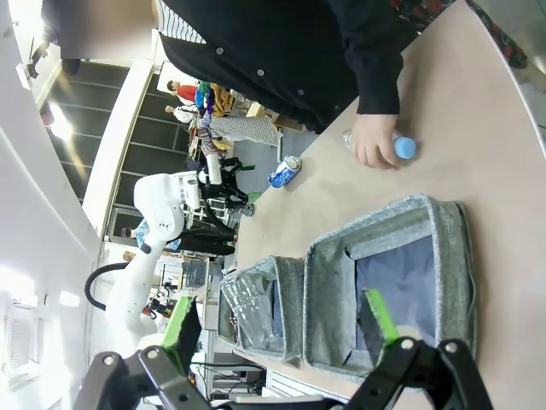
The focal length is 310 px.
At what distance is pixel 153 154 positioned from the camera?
629.8cm

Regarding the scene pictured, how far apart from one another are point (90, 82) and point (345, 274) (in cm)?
704.0

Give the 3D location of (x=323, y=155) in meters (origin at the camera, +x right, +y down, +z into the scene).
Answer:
(0.120, -0.135, 0.729)

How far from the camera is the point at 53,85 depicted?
4.327 metres

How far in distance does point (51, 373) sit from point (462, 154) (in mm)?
4377

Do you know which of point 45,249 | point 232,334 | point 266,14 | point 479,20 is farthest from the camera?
point 45,249

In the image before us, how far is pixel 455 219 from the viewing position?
30.7 centimetres

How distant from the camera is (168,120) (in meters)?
6.556

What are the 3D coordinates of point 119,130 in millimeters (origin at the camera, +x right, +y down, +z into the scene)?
(-3210, -1674, 5714)

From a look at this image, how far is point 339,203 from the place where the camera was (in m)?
0.630

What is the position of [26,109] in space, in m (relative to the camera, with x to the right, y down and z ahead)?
(-2.289, -0.934, 2.078)

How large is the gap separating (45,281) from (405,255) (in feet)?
12.668

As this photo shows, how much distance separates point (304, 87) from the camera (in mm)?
657

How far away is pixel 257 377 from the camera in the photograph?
8.856 ft

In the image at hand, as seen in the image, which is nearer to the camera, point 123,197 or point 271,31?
point 271,31

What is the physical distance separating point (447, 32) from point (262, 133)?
2434 millimetres

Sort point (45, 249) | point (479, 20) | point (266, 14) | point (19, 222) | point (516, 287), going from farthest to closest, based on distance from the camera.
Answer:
1. point (45, 249)
2. point (19, 222)
3. point (266, 14)
4. point (479, 20)
5. point (516, 287)

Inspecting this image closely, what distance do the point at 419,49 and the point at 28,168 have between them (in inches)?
128.36

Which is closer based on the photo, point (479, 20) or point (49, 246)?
point (479, 20)

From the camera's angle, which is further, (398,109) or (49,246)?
(49,246)

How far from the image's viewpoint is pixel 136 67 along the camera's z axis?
6.074m

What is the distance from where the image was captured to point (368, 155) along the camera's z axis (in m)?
0.467

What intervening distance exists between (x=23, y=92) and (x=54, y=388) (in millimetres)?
3440
